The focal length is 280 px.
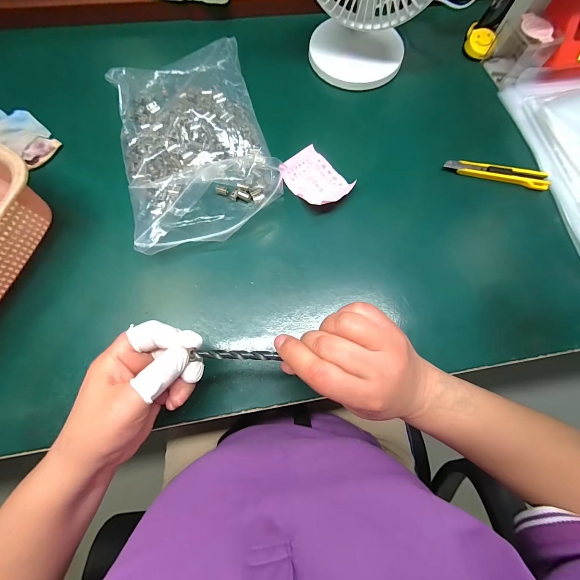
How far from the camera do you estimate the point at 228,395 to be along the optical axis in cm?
28.5

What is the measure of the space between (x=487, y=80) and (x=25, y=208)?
606 mm

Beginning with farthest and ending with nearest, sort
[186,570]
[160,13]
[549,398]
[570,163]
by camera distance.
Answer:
1. [549,398]
2. [160,13]
3. [570,163]
4. [186,570]

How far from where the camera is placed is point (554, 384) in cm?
113.0

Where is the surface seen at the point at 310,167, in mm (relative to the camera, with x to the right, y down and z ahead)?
(26, -158, 362)

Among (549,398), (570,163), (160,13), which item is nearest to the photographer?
(570,163)

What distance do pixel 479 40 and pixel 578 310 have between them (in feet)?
1.326

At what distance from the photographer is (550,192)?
355 millimetres

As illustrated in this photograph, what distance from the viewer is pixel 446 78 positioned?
0.410 m

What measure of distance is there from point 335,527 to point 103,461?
164 millimetres

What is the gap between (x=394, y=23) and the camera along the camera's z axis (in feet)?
1.117

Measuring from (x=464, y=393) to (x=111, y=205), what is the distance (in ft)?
1.350

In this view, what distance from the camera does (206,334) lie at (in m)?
0.301

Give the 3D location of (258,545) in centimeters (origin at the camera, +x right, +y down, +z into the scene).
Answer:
(-2.1, 16.8, 18.4)

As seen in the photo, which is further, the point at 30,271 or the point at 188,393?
the point at 30,271

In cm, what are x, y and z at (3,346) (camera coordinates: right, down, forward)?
(-30.1, 5.9, 29.3)

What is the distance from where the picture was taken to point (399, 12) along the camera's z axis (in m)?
0.331

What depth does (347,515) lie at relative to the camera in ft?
0.652

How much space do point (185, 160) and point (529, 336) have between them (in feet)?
1.481

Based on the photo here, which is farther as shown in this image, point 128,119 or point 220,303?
point 128,119

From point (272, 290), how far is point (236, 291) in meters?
0.041

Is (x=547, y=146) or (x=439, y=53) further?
(x=439, y=53)

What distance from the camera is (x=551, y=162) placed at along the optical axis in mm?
357
